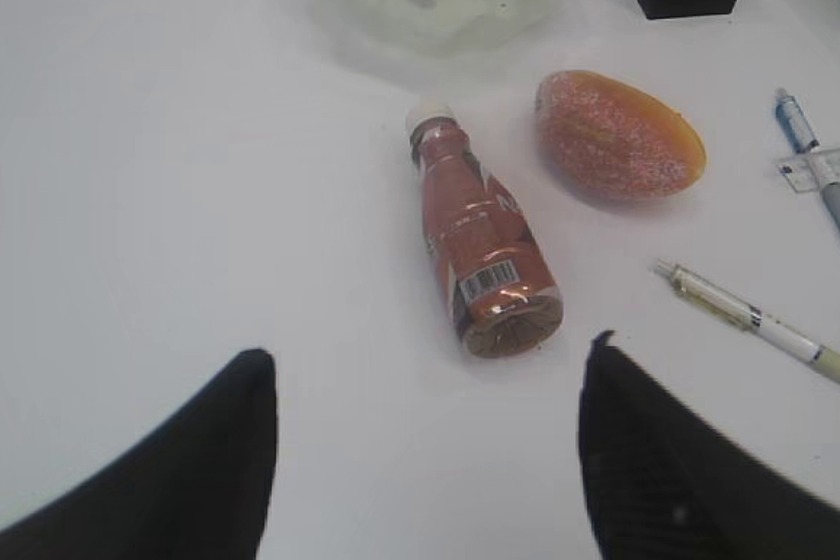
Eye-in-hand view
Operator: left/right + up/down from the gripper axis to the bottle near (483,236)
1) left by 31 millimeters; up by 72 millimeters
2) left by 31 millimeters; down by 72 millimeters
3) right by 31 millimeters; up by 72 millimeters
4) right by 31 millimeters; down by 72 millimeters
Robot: 4) right by 31 millimeters; down by 72 millimeters
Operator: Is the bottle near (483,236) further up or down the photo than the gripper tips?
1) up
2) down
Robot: 1) up
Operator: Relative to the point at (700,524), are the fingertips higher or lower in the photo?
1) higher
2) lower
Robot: 1) higher
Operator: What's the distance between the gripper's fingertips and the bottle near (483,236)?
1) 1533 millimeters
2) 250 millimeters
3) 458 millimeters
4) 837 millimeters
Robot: 2) 250 millimeters
